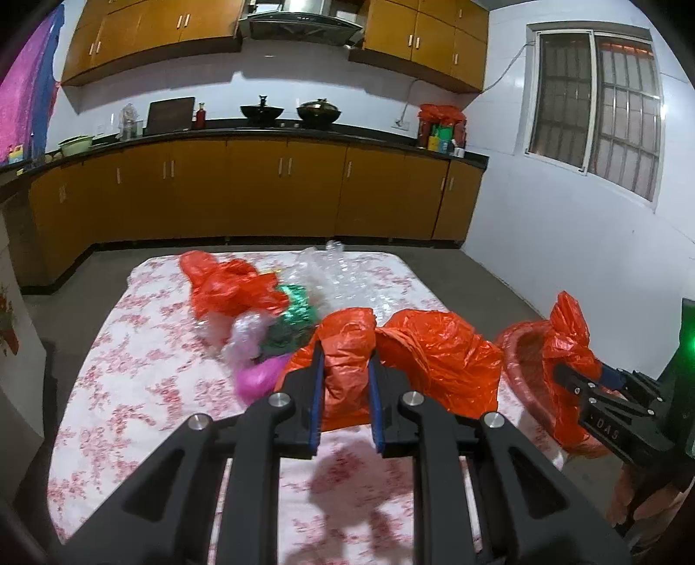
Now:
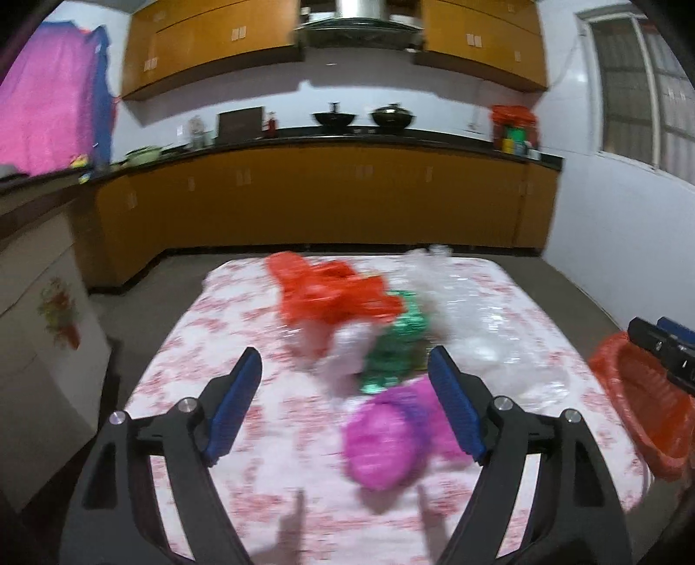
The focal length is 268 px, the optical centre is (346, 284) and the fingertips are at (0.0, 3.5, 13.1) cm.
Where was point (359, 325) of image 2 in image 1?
[251, 316]
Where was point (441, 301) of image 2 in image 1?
[328, 294]
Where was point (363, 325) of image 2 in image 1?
[254, 317]
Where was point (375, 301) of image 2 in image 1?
[264, 295]
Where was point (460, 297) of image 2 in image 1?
[350, 290]
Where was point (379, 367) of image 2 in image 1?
[273, 352]
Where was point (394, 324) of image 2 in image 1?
[284, 315]
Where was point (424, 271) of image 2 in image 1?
[314, 268]
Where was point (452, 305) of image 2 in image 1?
[340, 298]
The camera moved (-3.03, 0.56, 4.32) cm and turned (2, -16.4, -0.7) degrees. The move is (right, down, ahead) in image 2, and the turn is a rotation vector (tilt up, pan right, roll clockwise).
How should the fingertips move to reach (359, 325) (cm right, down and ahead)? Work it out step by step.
In image 1: (251, 316)
Lens distortion: too large to triangulate
Depth by eye ≈ 23.2 cm
Right of the camera = (x − centre x) × depth / focal length = (359 − 346) × 23.2 / 268 = 1.1 cm
Down from the camera = (y − centre y) × depth / focal length = (325 − 284) × 23.2 / 268 = 3.5 cm
Offset = (right, down, depth) − fingertips = (1.1, 3.5, 23.2) − (0.0, 3.5, 13.1) = (1.1, 0.0, 10.1) cm
Between the fingers? no
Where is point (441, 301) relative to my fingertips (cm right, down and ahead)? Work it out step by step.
In image 1: (328, 294)
Lens distortion: too large to triangulate
Depth by eye ≈ 26.9 cm
Right of the camera ≈ 10.0 cm
Down from the camera ≈ 1.8 cm
Offset = (right, down, depth) − fingertips = (10.0, 1.8, 26.9) − (0.0, 3.5, 13.1) = (10.0, -1.7, 13.8) cm
Between the fingers? no
